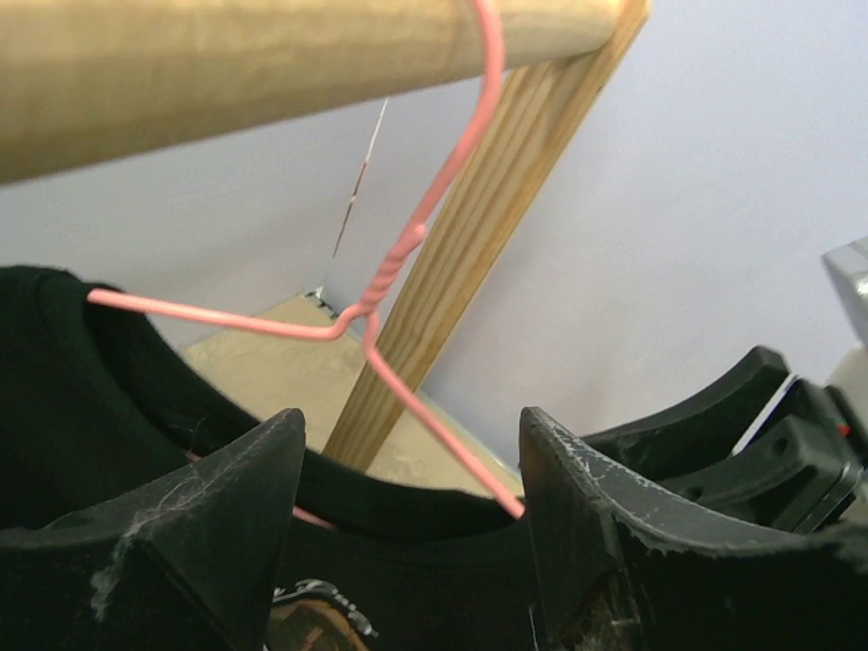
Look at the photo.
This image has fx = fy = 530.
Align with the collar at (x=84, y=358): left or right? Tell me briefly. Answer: Left.
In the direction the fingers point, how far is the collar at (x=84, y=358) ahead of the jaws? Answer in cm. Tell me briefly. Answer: Around 4.4 centimetres to go.
